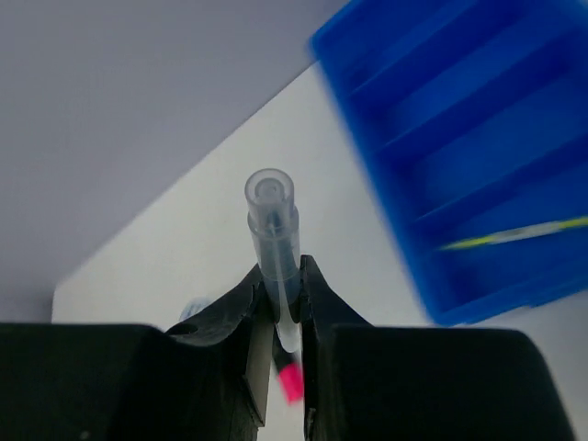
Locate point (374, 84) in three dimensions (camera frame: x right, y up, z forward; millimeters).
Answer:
(77, 141, 382)

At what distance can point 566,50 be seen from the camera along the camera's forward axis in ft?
0.97

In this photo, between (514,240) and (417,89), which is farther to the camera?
(417,89)

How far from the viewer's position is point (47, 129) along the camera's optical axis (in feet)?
1.65

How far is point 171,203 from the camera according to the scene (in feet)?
2.14

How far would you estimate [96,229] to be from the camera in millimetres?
722

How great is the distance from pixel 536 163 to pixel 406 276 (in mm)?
151

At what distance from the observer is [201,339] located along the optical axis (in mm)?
66

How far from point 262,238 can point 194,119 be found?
0.51m

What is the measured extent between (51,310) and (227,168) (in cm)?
65.2

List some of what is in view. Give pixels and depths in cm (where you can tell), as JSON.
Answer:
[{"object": "thin yellow-green pen", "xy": [514, 234], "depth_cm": 30.0}, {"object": "clear pen", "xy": [273, 234]}]

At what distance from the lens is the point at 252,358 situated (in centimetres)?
8.3

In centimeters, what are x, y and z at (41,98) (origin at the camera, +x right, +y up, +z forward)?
(-34.0, 15.5, 46.5)

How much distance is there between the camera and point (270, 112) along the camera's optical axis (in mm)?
555

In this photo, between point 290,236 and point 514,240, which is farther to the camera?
point 514,240

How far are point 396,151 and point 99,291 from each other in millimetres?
654

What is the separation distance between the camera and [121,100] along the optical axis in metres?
0.50

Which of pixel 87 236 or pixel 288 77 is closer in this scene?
pixel 288 77
